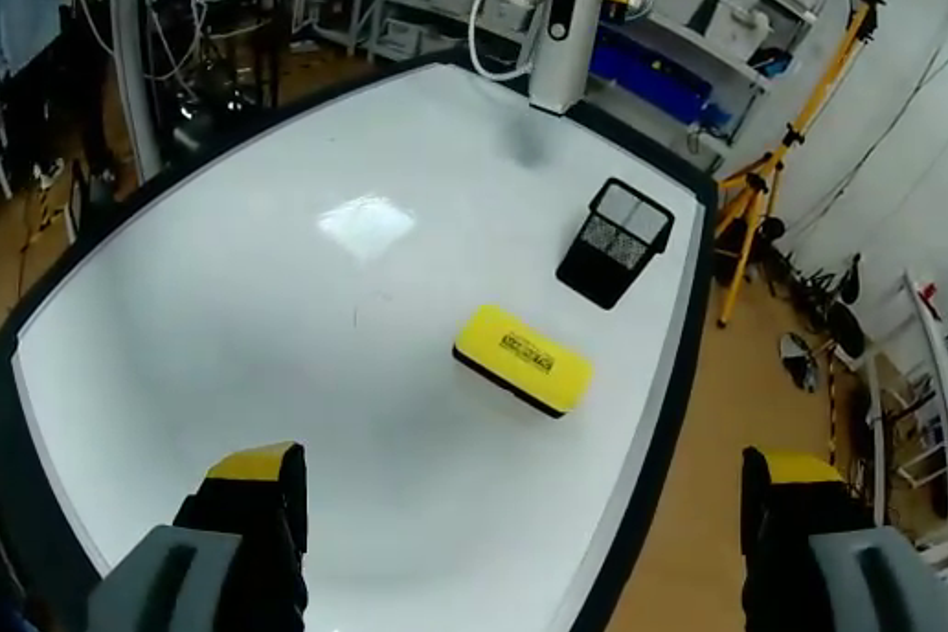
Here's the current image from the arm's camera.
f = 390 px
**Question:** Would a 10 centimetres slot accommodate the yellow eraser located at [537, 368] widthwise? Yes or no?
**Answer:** yes

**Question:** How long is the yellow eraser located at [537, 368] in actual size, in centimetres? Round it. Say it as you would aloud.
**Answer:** eleven centimetres

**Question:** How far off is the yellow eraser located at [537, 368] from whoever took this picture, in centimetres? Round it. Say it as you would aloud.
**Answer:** thirty centimetres

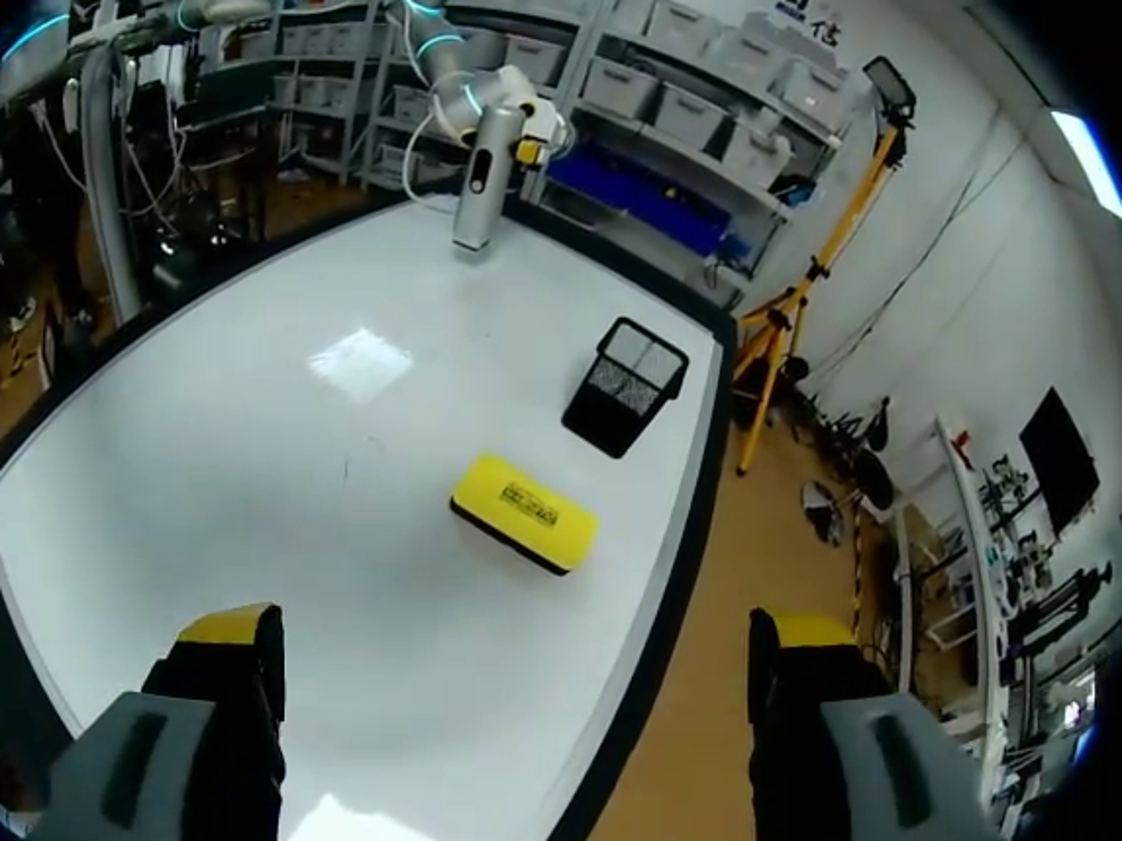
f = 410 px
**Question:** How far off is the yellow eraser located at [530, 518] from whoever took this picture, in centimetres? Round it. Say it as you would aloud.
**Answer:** thirty centimetres

